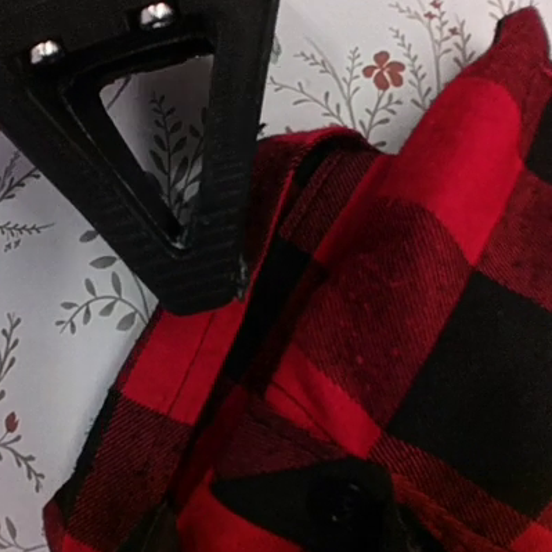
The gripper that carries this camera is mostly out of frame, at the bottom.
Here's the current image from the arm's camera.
**Question:** Along the gripper's own up/down axis, how far is the shirt at (502, 280) from the gripper's pointing line? (Unit: metres) Use a full sentence.
**Answer:** In the gripper's frame, the shirt at (502, 280) sits relative to its pointing line, up or down, at 0.052 m up.

**Question:** left shift needed to align gripper with the shirt at (502, 280)? Answer yes or no.
**Answer:** no

**Question:** How far is the shirt at (502, 280) beyond where the jaws currently end, along the gripper axis? (Unit: metres) Use a full sentence.
**Answer:** To be level with the shirt at (502, 280), the gripper must still advance 0.015 m.

